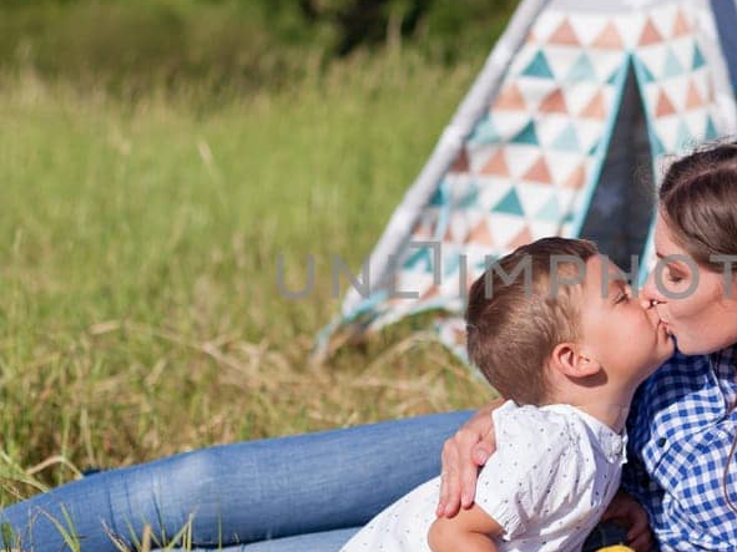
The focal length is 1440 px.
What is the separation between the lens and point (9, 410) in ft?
11.0

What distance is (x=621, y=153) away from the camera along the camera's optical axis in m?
4.21

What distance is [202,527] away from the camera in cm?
278

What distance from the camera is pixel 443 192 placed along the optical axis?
426 centimetres

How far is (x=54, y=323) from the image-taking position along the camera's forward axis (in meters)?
4.07

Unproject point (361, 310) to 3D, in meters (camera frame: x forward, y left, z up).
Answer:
(4.22, 0.02, -0.10)

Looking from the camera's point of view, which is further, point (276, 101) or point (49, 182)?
point (276, 101)

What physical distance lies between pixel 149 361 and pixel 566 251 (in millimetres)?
1786

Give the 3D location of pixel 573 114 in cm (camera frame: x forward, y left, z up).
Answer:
(409, -59, 47)

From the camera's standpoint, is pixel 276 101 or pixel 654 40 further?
pixel 276 101

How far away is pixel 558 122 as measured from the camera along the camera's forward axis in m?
4.12

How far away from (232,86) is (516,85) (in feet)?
16.7

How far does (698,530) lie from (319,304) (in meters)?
2.45

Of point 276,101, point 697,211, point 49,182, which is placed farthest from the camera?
point 276,101

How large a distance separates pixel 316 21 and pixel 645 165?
21913mm

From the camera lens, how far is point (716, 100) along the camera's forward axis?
3718 mm

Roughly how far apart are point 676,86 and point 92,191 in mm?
3093

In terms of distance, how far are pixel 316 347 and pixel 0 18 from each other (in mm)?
18160

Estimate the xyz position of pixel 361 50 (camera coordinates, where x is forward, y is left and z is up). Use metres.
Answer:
(8.66, 0.03, 1.35)

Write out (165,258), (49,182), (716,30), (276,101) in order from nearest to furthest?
(716,30), (165,258), (49,182), (276,101)

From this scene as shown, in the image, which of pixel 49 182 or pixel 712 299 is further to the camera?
pixel 49 182

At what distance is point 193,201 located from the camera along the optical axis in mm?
6124

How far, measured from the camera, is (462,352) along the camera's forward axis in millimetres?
4185
